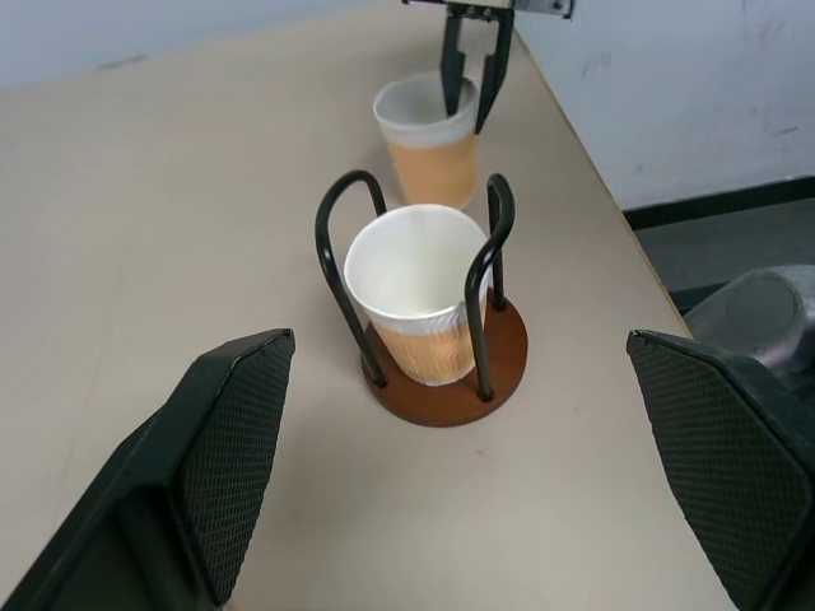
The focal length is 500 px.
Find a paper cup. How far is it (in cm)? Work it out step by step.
Position in the image: (431, 145)
Edges: (385, 139), (473, 140)
Size in pixels = sqrt((473 - 385)**2 + (140 - 139)**2) = 88 px
Real size ~ 6.1 cm
Depth = focal length * real size / size in pixels = 500 * 6.1 / 88 = 34.7 cm
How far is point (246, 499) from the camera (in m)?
0.078
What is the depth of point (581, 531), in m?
0.253
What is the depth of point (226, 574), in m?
0.071
